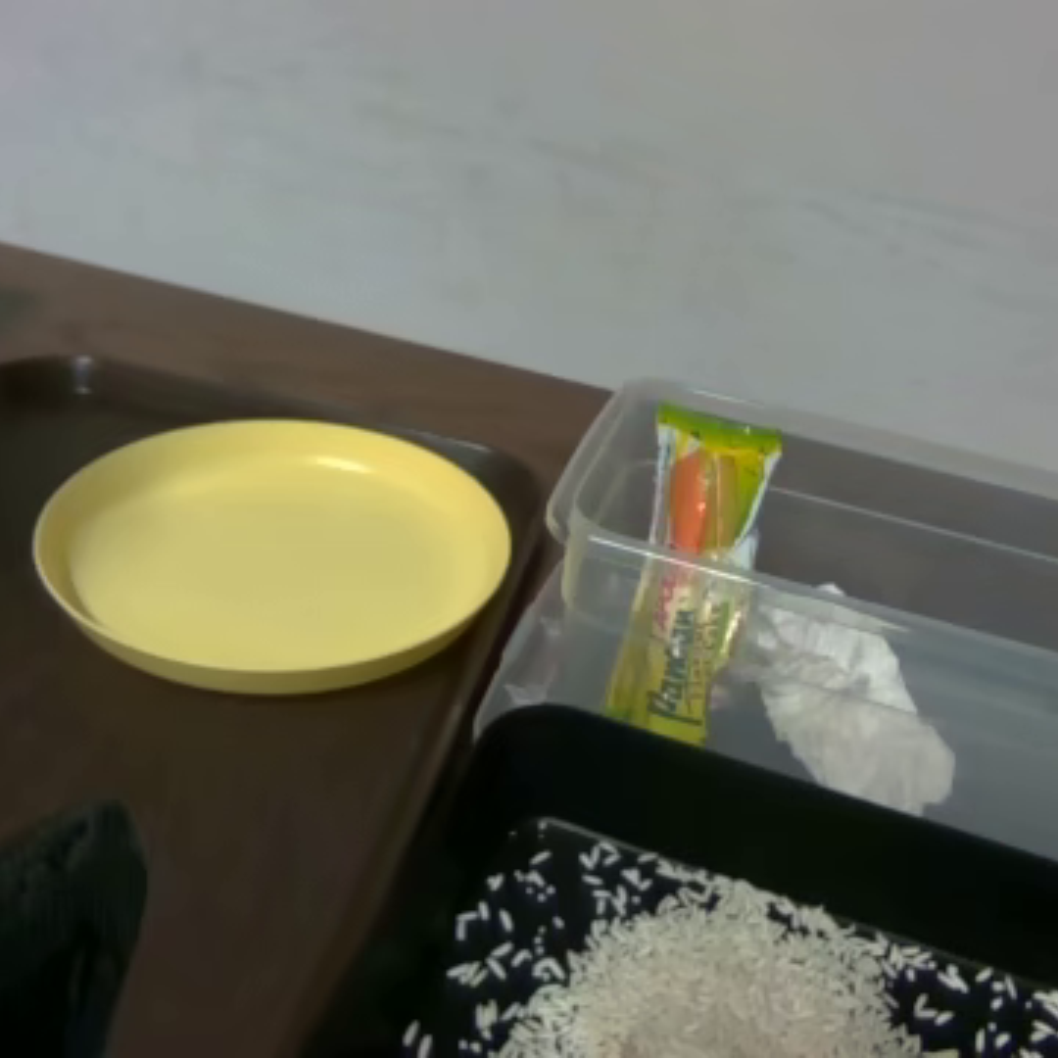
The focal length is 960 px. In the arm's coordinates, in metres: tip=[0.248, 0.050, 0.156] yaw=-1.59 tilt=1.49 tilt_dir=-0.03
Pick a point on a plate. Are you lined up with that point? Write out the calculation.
Plate: at (277, 553)
Spot straight below the gripper: below the picture
Gap right in the picture ~ -0.116 m
Gap up in the picture ~ 0.280 m
Picture right, in the arm's axes = (cos(yaw), sin(yaw)) = (cos(-1.59), sin(-1.59)) = (-0.019, -1.000)
Picture up, in the arm's axes = (-sin(yaw), cos(yaw)) = (1.000, -0.019)
Move = gap right * picture right + gap up * picture up = -0.116 * (-0.019, -1.000) + 0.280 * (1.000, -0.019) = (0.282, 0.111) m
Goal = tip + move = (0.248, 0.050) + (0.282, 0.111) = (0.530, 0.161) m
Length of the move = sqrt(0.282**2 + 0.111**2) = 0.303 m
Lined up (within 0.02 m)? 0.303 >= 0.02, so no
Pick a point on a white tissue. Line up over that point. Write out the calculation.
White tissue: at (871, 747)
Spot straight below the gripper: below the picture
Gap right in the picture ~ 0.113 m
Gap up in the picture ~ 0.184 m
Picture right, in the arm's axes = (cos(yaw), sin(yaw)) = (cos(-1.59), sin(-1.59)) = (-0.019, -1.000)
Picture up, in the arm's axes = (-sin(yaw), cos(yaw)) = (1.000, -0.019)
Move = gap right * picture right + gap up * picture up = 0.113 * (-0.019, -1.000) + 0.184 * (1.000, -0.019) = (0.182, -0.116) m
Goal = tip + move = (0.248, 0.050) + (0.182, -0.116) = (0.430, -0.066) m
Length of the move = sqrt(0.182**2 + (-0.116)**2) = 0.216 m
Already lined up (within 0.02 m)? 0.216 >= 0.02, so no
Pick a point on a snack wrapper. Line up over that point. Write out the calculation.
Snack wrapper: at (721, 454)
Spot straight below the gripper: below the picture
Gap right in the picture ~ 0.054 m
Gap up in the picture ~ 0.254 m
Picture right, in the arm's axes = (cos(yaw), sin(yaw)) = (cos(-1.59), sin(-1.59)) = (-0.019, -1.000)
Picture up, in the arm's axes = (-sin(yaw), cos(yaw)) = (1.000, -0.019)
Move = gap right * picture right + gap up * picture up = 0.054 * (-0.019, -1.000) + 0.254 * (1.000, -0.019) = (0.253, -0.059) m
Goal = tip + move = (0.248, 0.050) + (0.253, -0.059) = (0.501, -0.009) m
Length of the move = sqrt(0.253**2 + (-0.059)**2) = 0.260 m
Already lined up (within 0.02 m)? 0.260 >= 0.02, so no
